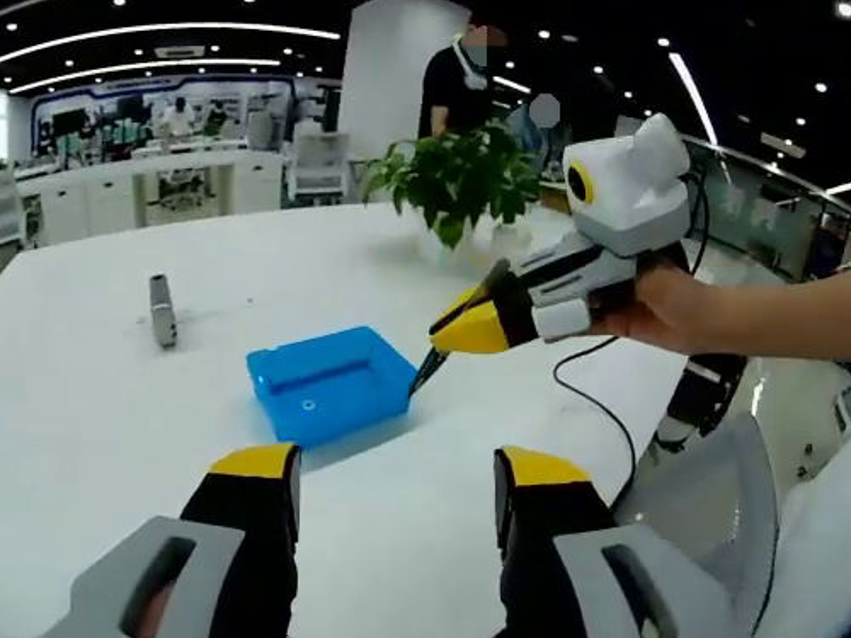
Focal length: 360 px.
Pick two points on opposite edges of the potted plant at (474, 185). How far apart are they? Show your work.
True span ≈ 32.7 cm
Endpoints: (394, 202), (534, 173)
Span in pixels = sqrt((534 - 394)^2 + (202 - 173)^2) = 143 px
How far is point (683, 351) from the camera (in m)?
0.19
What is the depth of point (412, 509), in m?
0.28
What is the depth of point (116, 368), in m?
0.36
